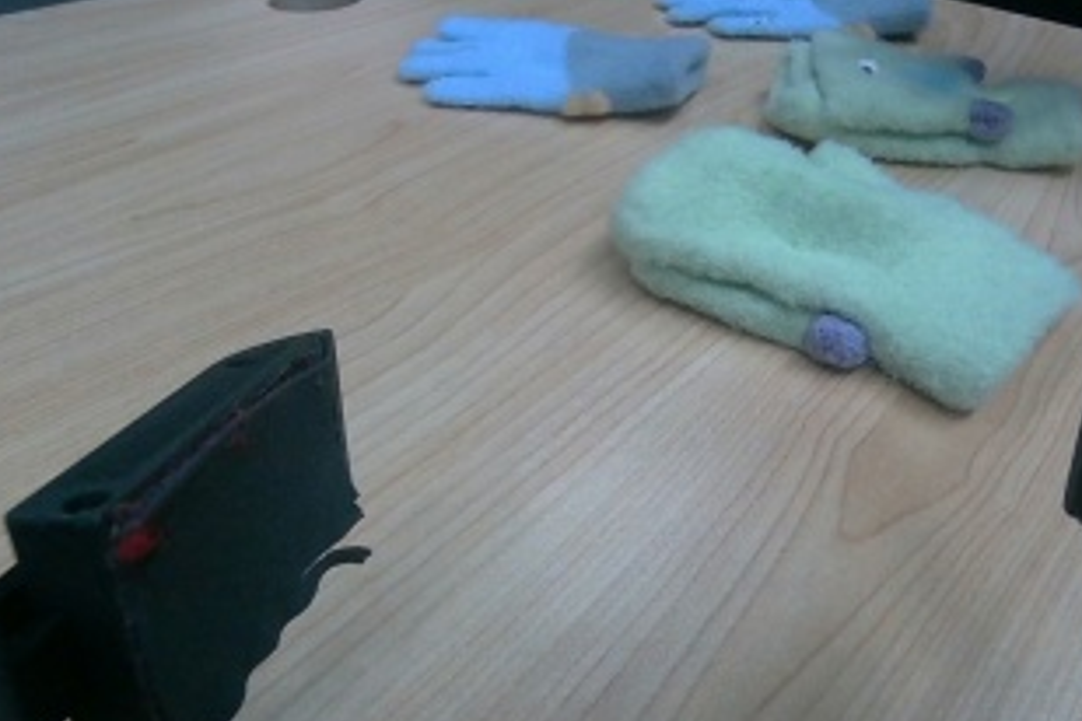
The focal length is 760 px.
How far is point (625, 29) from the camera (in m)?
0.380
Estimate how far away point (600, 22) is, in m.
0.389
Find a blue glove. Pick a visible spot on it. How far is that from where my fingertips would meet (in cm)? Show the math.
Where the fingertips would meet: pixel (702, 390), depth ≈ 11.4 cm
Blue glove: pixel (765, 8), depth ≈ 38.5 cm
Forward = object depth − fingertip depth = 38.5 − 11.4 = 27.1 cm
Right of the fingertips ≈ 5.5 cm
Down from the fingertips ≈ -17.6 cm
Total distance = √(forward² + right² + down²) = √(27.1² + 5.5² + (-17.6)²) = 32.8 cm
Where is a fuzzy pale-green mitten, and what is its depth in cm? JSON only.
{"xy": [898, 103], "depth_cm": 26.6}
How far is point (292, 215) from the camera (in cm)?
24.0
